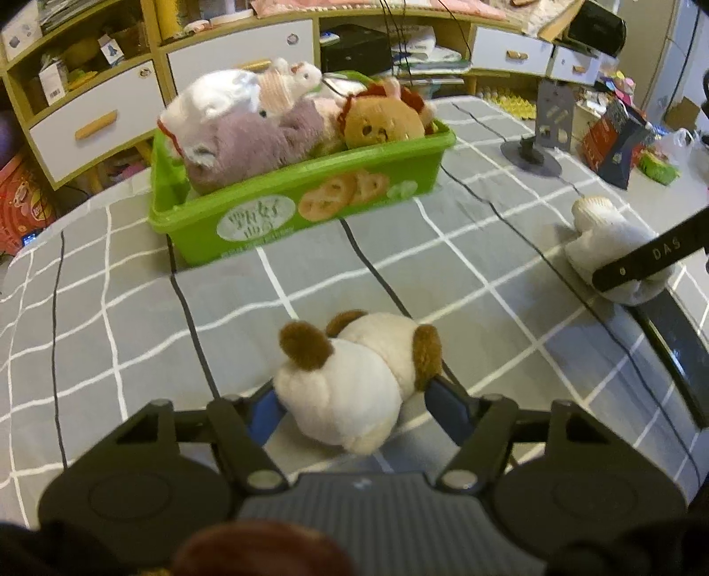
Of the bin at (310, 195) and the plush dog at (355, 377), the one nearer the lens is the plush dog.
Of the spot at pixel (123, 176) and the spot at pixel (280, 138), the one in front from the camera's view is the spot at pixel (280, 138).
In this image, the depth of the spot at pixel (246, 342) is roughly 209 millimeters.
The front-to-back separation from the spot at pixel (351, 564) back to the spot at pixel (626, 321) is 187 millimeters.
From the bin at (310, 195) to the plush dog at (355, 377) it is 165 millimeters.
